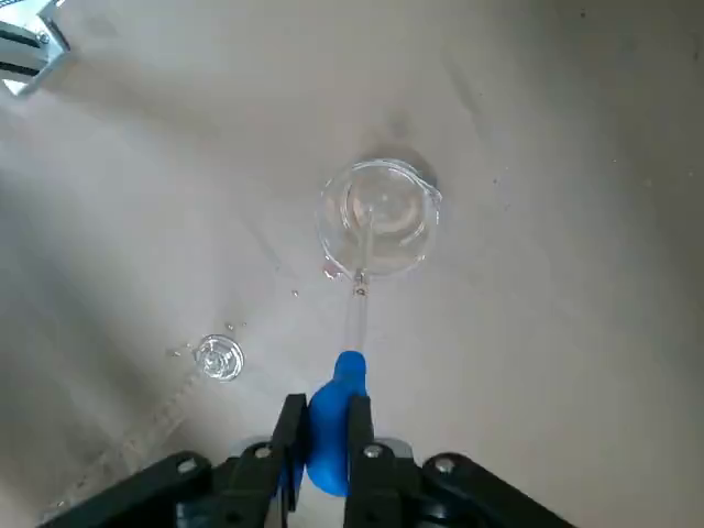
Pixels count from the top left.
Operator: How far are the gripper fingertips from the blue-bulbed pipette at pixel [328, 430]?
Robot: 0.017 m
